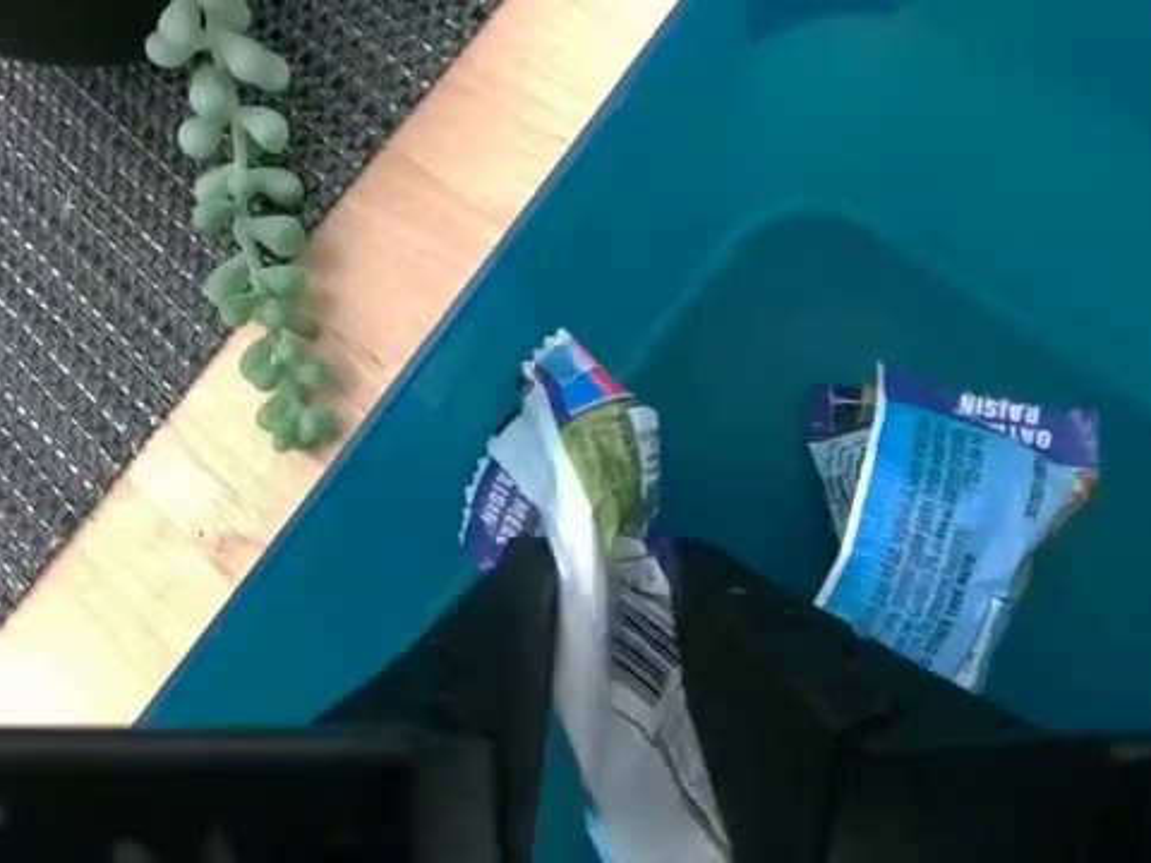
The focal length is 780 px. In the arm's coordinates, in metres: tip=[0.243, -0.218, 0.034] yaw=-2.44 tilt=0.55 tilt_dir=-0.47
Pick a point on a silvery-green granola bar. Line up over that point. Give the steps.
Silvery-green granola bar: at (593, 480)
Going straight down, the gripper lands at: (615, 567)
Offset right in the picture ≈ -0.002 m
Offset up in the picture ≈ 0.012 m
Picture right, in the arm's axes = (cos(yaw), sin(yaw)) = (cos(-2.44), sin(-2.44)) = (-0.764, -0.645)
Picture up, in the arm's axes = (-sin(yaw), cos(yaw)) = (0.645, -0.764)
Move = offset right × picture right + offset up × picture up = -0.002 × (-0.764, -0.645) + 0.012 × (0.645, -0.764) = (0.009, -0.008) m
Target = tip + move = (0.243, -0.218) + (0.009, -0.008) = (0.252, -0.226) m
Length of the move = √(0.009² + (-0.008)²) = 0.012 m
Lined up before the move (within 0.02 m)? 0.012 < 0.02, so yes
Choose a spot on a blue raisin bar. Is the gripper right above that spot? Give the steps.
Blue raisin bar: at (957, 540)
Going straight down, the gripper lands at: (615, 567)
Offset right in the picture ≈ 0.046 m
Offset up in the picture ≈ 0.005 m
Picture right, in the arm's axes = (cos(yaw), sin(yaw)) = (cos(-2.44), sin(-2.44)) = (-0.764, -0.645)
Picture up, in the arm's axes = (-sin(yaw), cos(yaw)) = (0.645, -0.764)
Move = offset right × picture right + offset up × picture up = 0.046 × (-0.764, -0.645) + 0.005 × (0.645, -0.764) = (-0.032, -0.033) m
Target = tip + move = (0.243, -0.218) + (-0.032, -0.033) = (0.211, -0.251) m
Length of the move = √((-0.032)² + (-0.033)²) = 0.046 m
Lined up (within 0.02 m)? 0.046 ≥ 0.02, so no
